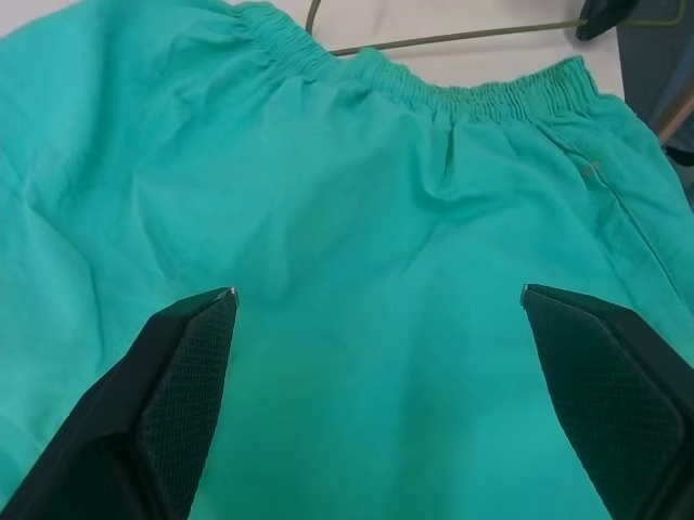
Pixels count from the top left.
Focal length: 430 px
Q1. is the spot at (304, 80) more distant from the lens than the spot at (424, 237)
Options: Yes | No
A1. Yes

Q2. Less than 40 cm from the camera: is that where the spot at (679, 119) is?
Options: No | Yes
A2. No

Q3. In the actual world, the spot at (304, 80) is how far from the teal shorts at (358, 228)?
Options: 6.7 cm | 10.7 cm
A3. 10.7 cm

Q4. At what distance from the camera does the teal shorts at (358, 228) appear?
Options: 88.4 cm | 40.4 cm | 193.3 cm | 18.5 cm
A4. 18.5 cm

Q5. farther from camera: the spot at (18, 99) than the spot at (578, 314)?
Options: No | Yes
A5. Yes

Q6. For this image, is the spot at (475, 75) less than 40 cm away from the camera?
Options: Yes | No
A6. Yes

